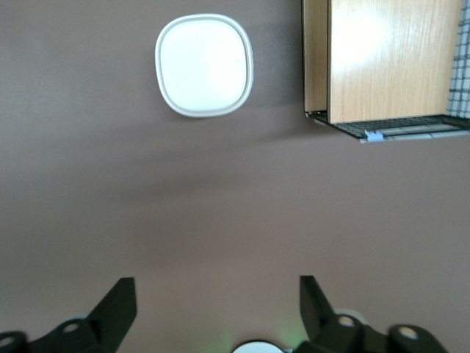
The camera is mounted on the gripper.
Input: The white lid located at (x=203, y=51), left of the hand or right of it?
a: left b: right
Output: a: left
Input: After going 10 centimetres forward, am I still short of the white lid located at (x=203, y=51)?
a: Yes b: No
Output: a: Yes
